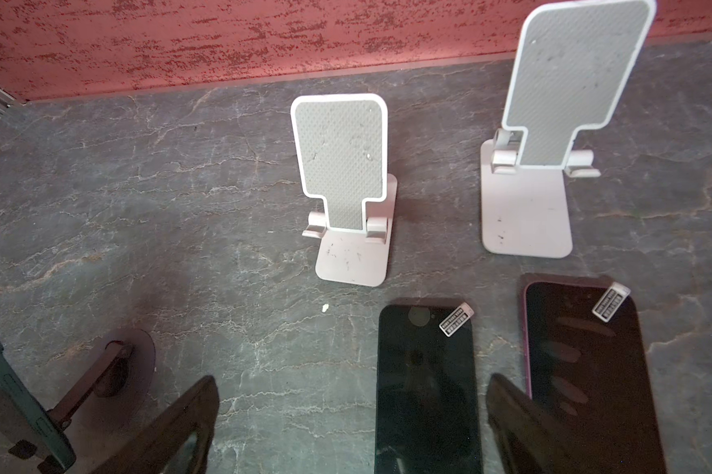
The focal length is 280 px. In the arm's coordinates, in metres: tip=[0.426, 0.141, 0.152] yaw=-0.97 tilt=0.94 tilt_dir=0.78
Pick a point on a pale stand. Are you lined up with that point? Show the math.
Pale stand: pixel (342, 169)
Going straight down, the gripper lands at: (385, 383)
Gap right in the image: about -0.013 m
Gap up in the image: about 0.131 m
Image right, in the arm's axes = (cos(yaw), sin(yaw)) = (cos(-0.97), sin(-0.97)) = (0.565, -0.825)
Image up, in the arm's axes = (-sin(yaw), cos(yaw)) = (0.825, 0.565)
Move = gap right * image right + gap up * image up = -0.013 * (0.565, -0.825) + 0.131 * (0.825, 0.565) = (0.101, 0.085) m
New position = tip + move = (0.426, 0.141) + (0.101, 0.085) = (0.527, 0.226) m
Length of the move = sqrt(0.101^2 + 0.085^2) = 0.132 m
Lined up (within 0.02 m)? 0.132 >= 0.02, so no
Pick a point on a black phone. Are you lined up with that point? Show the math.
Black phone: pixel (422, 401)
Going straight down, the gripper lands at: (385, 383)
Gap right in the image: about 0.026 m
Gap up in the image: about -0.011 m
Image right, in the arm's axes = (cos(yaw), sin(yaw)) = (cos(-0.97), sin(-0.97)) = (0.565, -0.825)
Image up, in the arm's axes = (-sin(yaw), cos(yaw)) = (0.825, 0.565)
Move = gap right * image right + gap up * image up = 0.026 * (0.565, -0.825) + (-0.011) * (0.825, 0.565) = (0.006, -0.028) m
New position = tip + move = (0.426, 0.141) + (0.006, -0.028) = (0.432, 0.113) m
Length of the move = sqrt(0.006^2 + (-0.028)^2) = 0.029 m
Lined up (within 0.02 m)? 0.029 >= 0.02, so no
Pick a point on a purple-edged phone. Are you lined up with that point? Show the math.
Purple-edged phone: pixel (587, 380)
Going straight down, the gripper lands at: (385, 383)
Gap right in the image: about 0.136 m
Gap up in the image: about 0.001 m
Image right, in the arm's axes = (cos(yaw), sin(yaw)) = (cos(-0.97), sin(-0.97)) = (0.565, -0.825)
Image up, in the arm's axes = (-sin(yaw), cos(yaw)) = (0.825, 0.565)
Move = gap right * image right + gap up * image up = 0.136 * (0.565, -0.825) + 0.001 * (0.825, 0.565) = (0.078, -0.112) m
New position = tip + move = (0.426, 0.141) + (0.078, -0.112) = (0.504, 0.029) m
Length of the move = sqrt(0.078^2 + (-0.112)^2) = 0.136 m
Lined up (within 0.02 m)? 0.136 >= 0.02, so no
